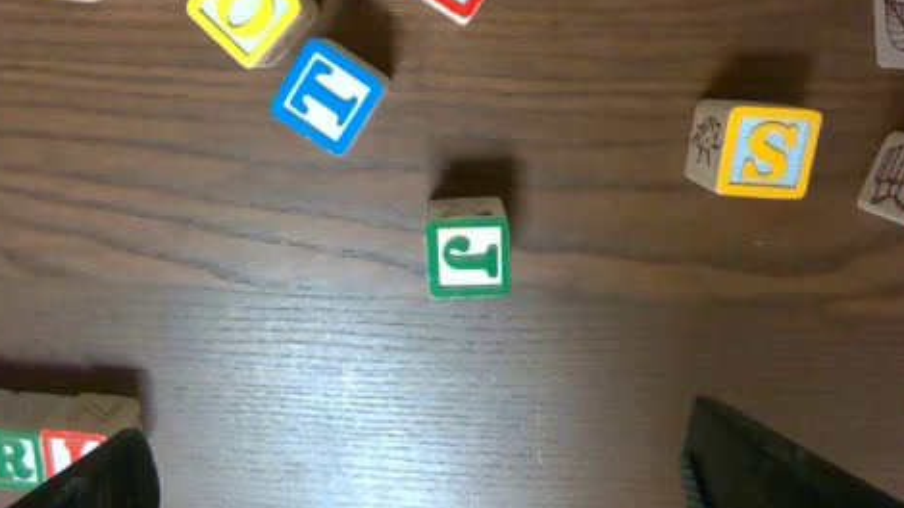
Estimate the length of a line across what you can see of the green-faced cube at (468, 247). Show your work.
Real size ≈ 3.0 cm
Endpoints: (426, 250), (508, 246)
Size in pixels = sqrt((508 - 426)^2 + (250 - 246)^2) = 82 px
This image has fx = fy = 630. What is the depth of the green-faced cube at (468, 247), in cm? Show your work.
Distance = focal length * real size / size in pixels = 630 * 3.0 / 82 = 23.0 cm
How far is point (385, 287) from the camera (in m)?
0.264
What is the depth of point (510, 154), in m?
0.244
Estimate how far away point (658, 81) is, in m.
0.232
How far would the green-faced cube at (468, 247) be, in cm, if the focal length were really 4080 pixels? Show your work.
Distance = focal length * real size / size in pixels = 4080 * 3.0 / 82 = 149.3 cm
